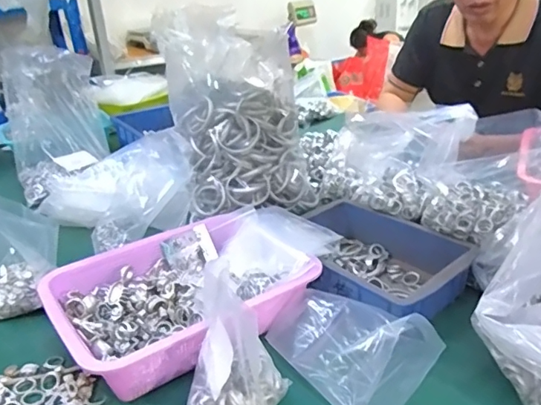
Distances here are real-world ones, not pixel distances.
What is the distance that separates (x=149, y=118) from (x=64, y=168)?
1.125ft

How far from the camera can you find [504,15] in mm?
1078

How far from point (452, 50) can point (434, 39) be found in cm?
6.8

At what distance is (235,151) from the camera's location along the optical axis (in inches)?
30.31

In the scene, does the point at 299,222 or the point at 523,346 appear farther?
the point at 299,222

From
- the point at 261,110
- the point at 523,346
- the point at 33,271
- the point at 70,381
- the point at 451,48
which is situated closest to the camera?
the point at 523,346

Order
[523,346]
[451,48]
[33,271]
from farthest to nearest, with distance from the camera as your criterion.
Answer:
[451,48]
[33,271]
[523,346]

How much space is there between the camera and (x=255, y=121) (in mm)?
767

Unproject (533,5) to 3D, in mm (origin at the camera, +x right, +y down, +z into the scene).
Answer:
(560, -420, 1047)

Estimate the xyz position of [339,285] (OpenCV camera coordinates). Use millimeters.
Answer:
(89, 107, 618)

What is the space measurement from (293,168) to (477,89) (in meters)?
0.64

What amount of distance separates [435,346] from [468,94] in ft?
2.91

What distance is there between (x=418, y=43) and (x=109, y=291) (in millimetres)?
1010

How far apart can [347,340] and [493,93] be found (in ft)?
2.85

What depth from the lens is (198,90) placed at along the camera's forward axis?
0.81 m

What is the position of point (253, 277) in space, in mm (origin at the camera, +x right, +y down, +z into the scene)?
(-21, 97, 624)

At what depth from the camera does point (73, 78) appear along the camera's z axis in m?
1.04

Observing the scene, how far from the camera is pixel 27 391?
530 millimetres

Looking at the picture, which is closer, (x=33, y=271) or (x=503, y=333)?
(x=503, y=333)

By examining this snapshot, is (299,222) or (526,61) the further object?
(526,61)

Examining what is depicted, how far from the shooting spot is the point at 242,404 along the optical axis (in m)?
0.43

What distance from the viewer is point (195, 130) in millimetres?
812

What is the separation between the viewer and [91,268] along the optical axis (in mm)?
633
